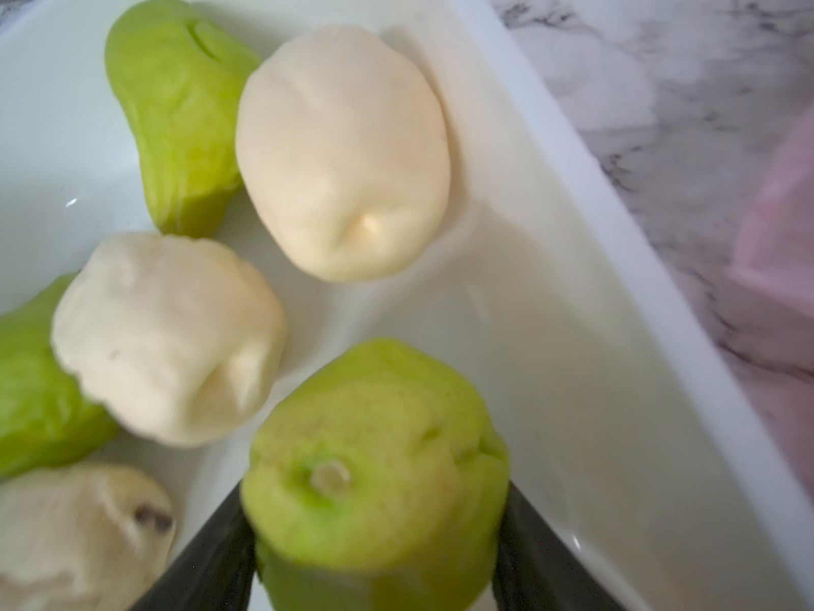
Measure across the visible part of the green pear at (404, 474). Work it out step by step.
True size ≈ 5.9 cm
Opposite edges: (245, 474), (509, 474)
Size in the image = 509 − 245 = 264 px
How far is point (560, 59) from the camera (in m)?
0.151
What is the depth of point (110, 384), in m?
0.099
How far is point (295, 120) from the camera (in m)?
0.090
